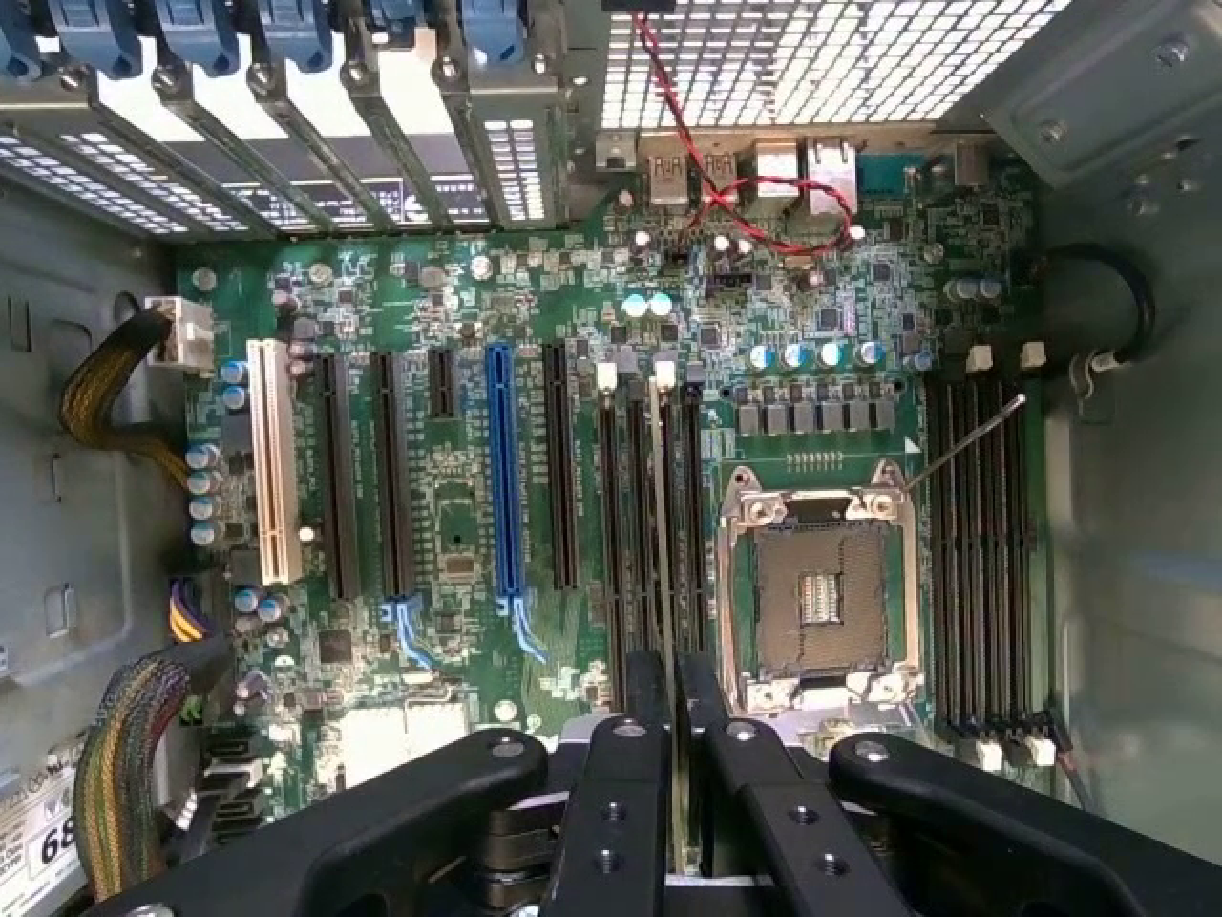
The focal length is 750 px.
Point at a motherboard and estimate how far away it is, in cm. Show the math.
Pixel: (499, 463)
Edge pixels: (192, 530), (1040, 431)
Size in the image = sqrt((1040 - 192)^2 + (530 - 431)^2) = 854 px
True size ≈ 31.9 cm
Depth = focal length * true size / size in the image = 750 * 31.9 / 854 = 28.0 cm
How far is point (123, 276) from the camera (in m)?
0.25
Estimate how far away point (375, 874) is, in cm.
8.4
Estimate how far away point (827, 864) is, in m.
0.08
